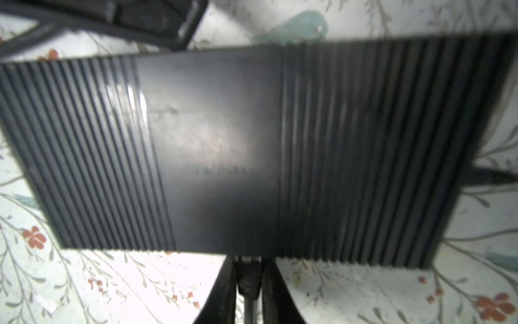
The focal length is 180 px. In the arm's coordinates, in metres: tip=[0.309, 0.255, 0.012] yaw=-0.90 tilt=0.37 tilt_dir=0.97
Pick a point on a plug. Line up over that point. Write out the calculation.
Plug: pixel (249, 280)
Going straight down, the gripper lands at: (247, 261)
Offset right in the picture ≈ 0.003 m
Offset up in the picture ≈ 0.002 m
Picture right, in the arm's axes = (cos(yaw), sin(yaw)) = (cos(-0.90), sin(-0.90)) = (0.622, -0.783)
Picture up, in the arm's axes = (-sin(yaw), cos(yaw)) = (0.783, 0.622)
Move = offset right · picture right + offset up · picture up = 0.003 · (0.622, -0.783) + 0.002 · (0.783, 0.622) = (0.003, -0.001) m
New position = tip + move = (0.309, 0.255) + (0.003, -0.001) = (0.312, 0.254) m
Length of the move = √(0.003² + (-0.001)²) = 0.003 m
Lined up before moving (within 0.02 m)? 0.003 < 0.02, so yes
